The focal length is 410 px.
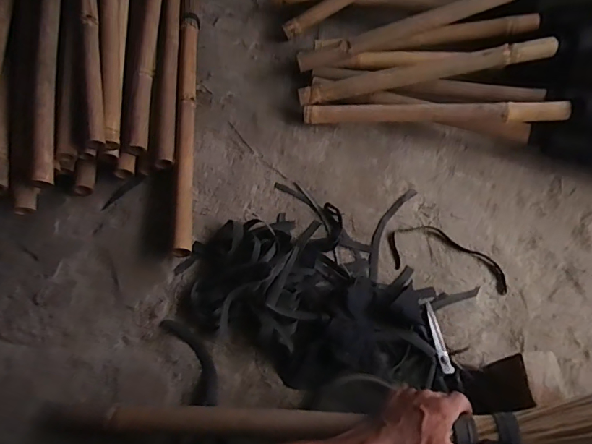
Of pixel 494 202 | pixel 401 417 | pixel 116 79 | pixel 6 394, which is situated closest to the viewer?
pixel 401 417

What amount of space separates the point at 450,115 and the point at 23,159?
80.9 centimetres

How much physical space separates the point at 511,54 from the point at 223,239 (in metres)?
0.663

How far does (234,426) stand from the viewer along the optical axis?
56.9cm

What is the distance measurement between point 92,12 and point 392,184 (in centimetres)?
67.6

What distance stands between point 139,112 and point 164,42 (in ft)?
0.728

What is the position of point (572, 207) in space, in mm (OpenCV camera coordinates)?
(538, -29, 849)

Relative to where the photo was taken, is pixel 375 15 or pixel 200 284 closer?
pixel 200 284

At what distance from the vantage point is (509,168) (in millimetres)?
895

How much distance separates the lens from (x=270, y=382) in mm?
651

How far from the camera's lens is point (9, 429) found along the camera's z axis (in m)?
0.640

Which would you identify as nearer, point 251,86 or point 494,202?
point 494,202

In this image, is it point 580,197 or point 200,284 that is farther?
point 580,197

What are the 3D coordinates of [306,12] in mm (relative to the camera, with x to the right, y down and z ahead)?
(23, -498, 988)

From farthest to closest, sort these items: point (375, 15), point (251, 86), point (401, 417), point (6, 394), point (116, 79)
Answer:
point (375, 15) > point (251, 86) > point (116, 79) > point (6, 394) > point (401, 417)

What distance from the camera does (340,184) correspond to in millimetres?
842

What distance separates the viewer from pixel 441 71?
870mm

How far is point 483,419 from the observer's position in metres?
0.542

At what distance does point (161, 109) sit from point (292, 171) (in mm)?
293

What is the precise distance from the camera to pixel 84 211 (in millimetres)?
769

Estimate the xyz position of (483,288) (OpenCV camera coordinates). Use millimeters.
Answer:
(334, 118, 766)

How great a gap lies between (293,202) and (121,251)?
13.32 inches

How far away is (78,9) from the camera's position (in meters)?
0.771
